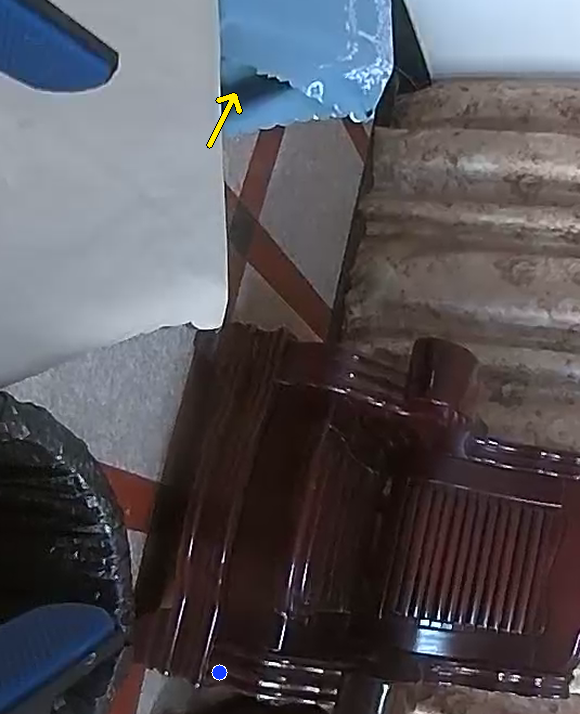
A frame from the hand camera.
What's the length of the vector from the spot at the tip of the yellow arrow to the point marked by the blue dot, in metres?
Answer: 1.14 m.
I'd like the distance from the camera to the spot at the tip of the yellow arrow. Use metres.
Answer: 1.21 m.
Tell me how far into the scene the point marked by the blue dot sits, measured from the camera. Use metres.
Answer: 1.24 m.
